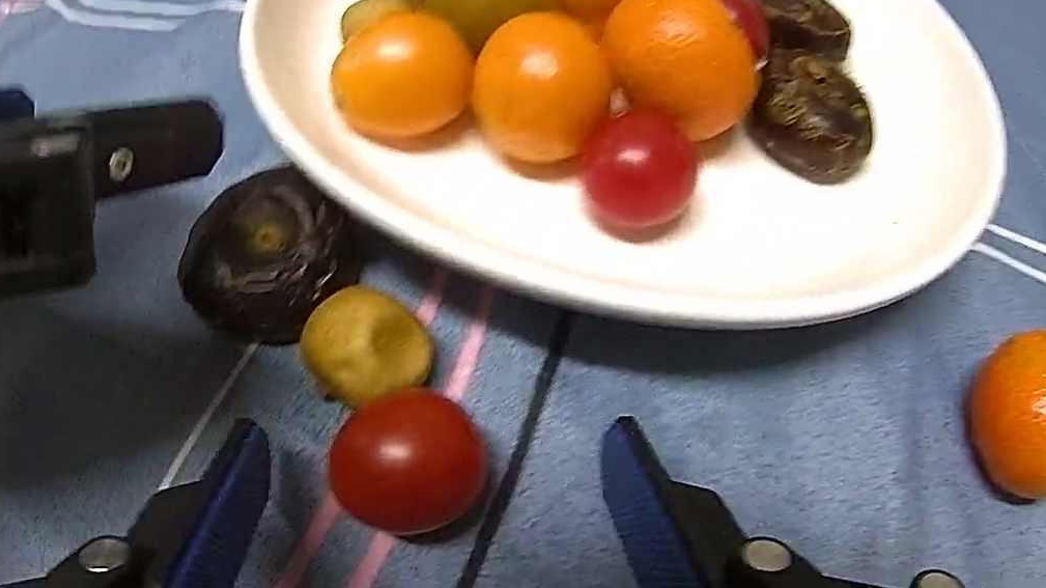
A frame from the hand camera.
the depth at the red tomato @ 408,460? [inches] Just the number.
4.4
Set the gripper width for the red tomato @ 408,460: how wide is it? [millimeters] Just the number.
30
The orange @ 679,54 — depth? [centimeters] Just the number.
14.7
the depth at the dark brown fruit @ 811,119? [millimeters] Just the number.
154
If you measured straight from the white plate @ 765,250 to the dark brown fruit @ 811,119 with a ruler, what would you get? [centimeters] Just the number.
4.1
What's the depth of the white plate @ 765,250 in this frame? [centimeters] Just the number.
15.2
